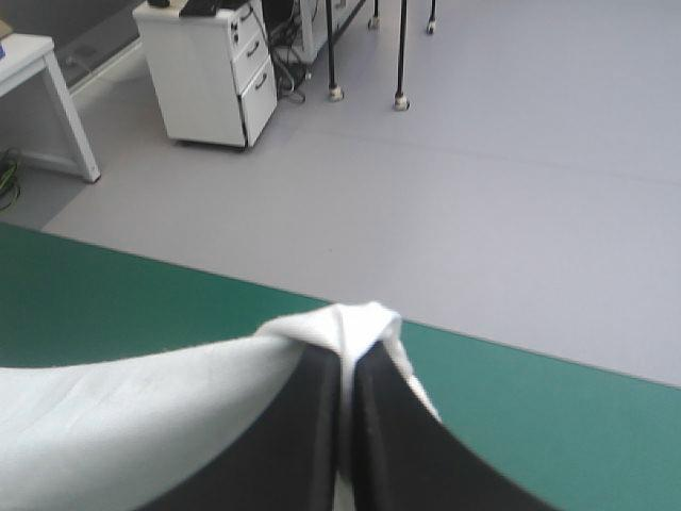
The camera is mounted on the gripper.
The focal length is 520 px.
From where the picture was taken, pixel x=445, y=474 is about 6.7cm away.
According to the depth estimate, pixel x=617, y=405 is 59.9cm from the camera.
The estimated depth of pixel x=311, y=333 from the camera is 11.4cm.
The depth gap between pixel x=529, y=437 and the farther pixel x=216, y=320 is 13.2cm.
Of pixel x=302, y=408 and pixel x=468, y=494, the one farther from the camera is pixel x=302, y=408.
